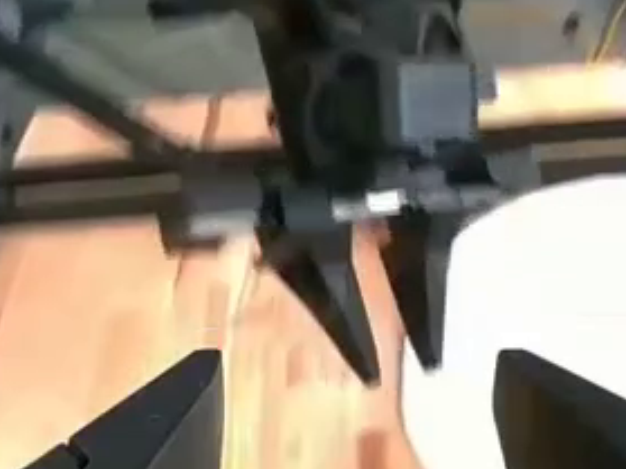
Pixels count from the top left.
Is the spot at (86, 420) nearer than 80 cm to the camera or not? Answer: yes
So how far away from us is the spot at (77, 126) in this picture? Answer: approximately 71.7 cm
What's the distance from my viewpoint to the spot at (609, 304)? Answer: approximately 50.4 cm
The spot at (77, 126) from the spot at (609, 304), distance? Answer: approximately 51.0 cm
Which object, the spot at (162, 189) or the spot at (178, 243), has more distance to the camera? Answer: the spot at (162, 189)
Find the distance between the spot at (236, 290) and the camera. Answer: approximately 54.7 cm
